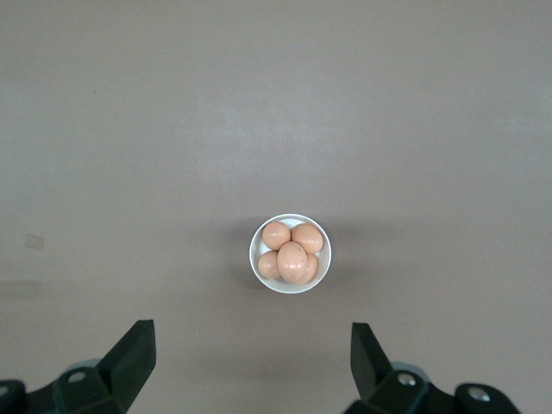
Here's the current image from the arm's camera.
0.5 m forward along the gripper axis — would that still leave it short of the brown egg at (305, 233)?
no
how much do we shift the wrist sideways to center the fingers on the brown egg at (305, 233)
That's 0.054 m right.
How far off is the bowl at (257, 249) from the hand's fingertips?
Around 0.345 m to the bowl.
